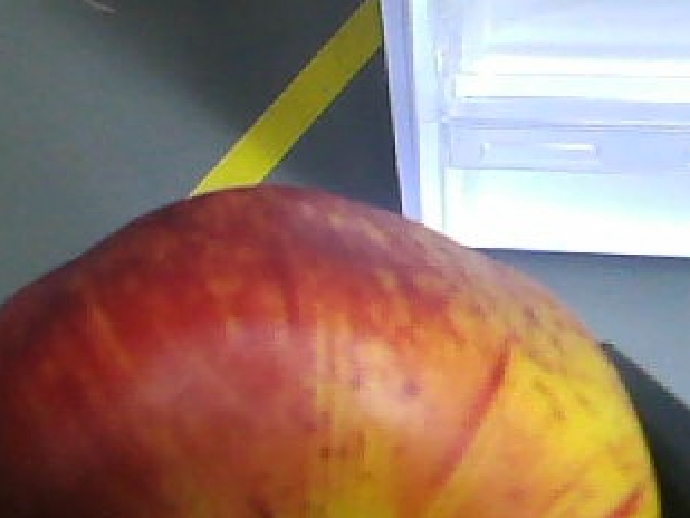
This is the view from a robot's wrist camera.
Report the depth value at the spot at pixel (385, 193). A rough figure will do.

approx. 124 centimeters

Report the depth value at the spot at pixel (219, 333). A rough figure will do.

approx. 9 centimeters

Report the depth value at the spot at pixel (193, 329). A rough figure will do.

approx. 9 centimeters

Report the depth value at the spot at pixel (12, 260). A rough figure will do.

approx. 126 centimeters

